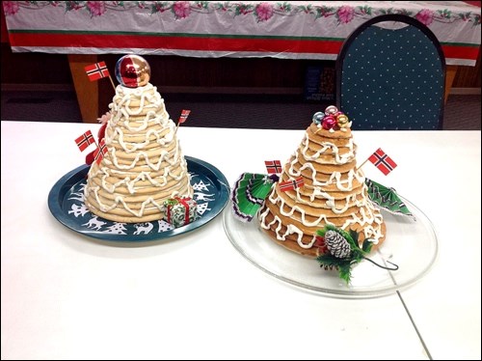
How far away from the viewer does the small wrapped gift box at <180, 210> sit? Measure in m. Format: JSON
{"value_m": 1.22}
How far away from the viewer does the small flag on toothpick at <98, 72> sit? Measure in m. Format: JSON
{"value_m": 1.27}
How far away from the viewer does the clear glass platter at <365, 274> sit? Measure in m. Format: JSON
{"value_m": 1.15}
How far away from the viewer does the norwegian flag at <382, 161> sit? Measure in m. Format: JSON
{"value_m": 1.20}
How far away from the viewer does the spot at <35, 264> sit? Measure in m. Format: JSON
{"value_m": 1.15}
